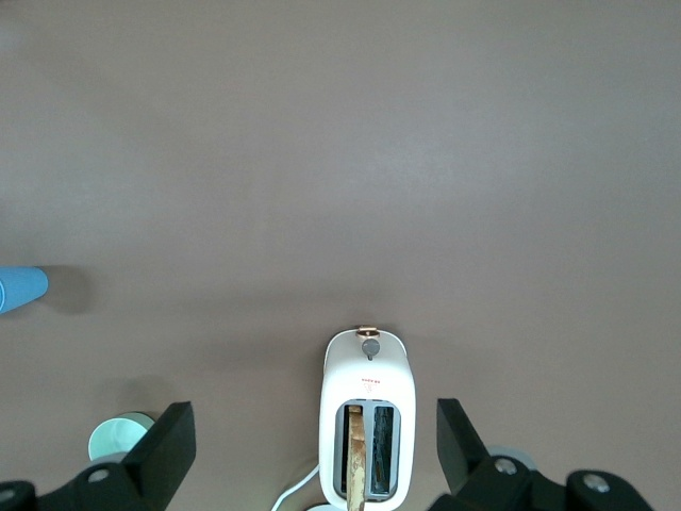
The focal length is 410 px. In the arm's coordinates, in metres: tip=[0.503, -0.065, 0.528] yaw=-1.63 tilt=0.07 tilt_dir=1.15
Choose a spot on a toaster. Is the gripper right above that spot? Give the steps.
Toaster: pixel (367, 427)
Going straight down, the gripper lands at: (354, 263)
Error right in the picture ≈ 0.020 m
Error up in the picture ≈ -0.210 m
Picture right, in the arm's axes = (cos(yaw), sin(yaw)) = (cos(-1.63), sin(-1.63)) = (-0.059, -0.998)
Picture up, in the arm's axes = (-sin(yaw), cos(yaw)) = (0.998, -0.059)
Move = error right × picture right + error up × picture up = 0.020 × (-0.059, -0.998) + (-0.210) × (0.998, -0.059) = (-0.211, -0.008) m
Target = tip + move = (0.503, -0.065) + (-0.211, -0.008) = (0.292, -0.073) m
Distance to move = √((-0.211)² + (-0.008)²) = 0.211 m
Lined up (within 0.02 m)? 0.211 ≥ 0.02, so no
